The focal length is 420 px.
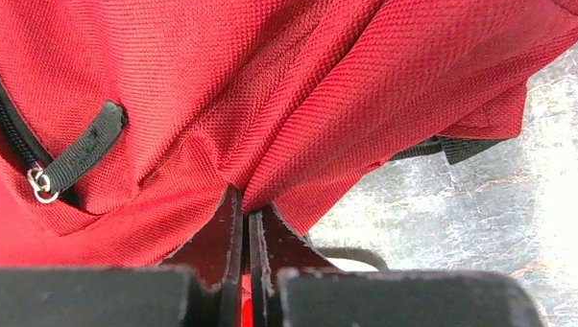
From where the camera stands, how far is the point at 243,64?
0.117 meters

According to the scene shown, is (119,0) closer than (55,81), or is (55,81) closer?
(119,0)

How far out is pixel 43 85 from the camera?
15.4cm

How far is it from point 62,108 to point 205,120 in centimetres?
7.0

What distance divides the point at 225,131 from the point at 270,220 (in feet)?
0.116

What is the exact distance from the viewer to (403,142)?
134mm

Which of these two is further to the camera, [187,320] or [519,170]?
[519,170]

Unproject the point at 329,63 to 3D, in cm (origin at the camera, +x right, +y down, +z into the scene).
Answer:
(1.0, -2.5, 10.5)

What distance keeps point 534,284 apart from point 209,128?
16.2 centimetres

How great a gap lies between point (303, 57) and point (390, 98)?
24 mm

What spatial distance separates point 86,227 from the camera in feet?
0.588

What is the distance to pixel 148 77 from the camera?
125mm

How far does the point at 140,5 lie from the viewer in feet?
0.380

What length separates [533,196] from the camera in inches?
7.29

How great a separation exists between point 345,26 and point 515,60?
6.0 cm

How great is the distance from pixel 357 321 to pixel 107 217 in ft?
0.528

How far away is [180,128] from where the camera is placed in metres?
0.126

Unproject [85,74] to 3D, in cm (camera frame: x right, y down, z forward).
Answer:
(-7.7, -3.4, 14.9)

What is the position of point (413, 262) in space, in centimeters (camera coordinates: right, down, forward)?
(6.2, 4.9, 21.6)

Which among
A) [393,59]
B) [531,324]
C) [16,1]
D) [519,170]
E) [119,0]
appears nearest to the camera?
[531,324]

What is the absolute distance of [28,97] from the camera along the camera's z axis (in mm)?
157

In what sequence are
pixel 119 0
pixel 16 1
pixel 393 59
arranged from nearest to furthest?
pixel 393 59 < pixel 119 0 < pixel 16 1

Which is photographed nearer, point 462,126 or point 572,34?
point 572,34
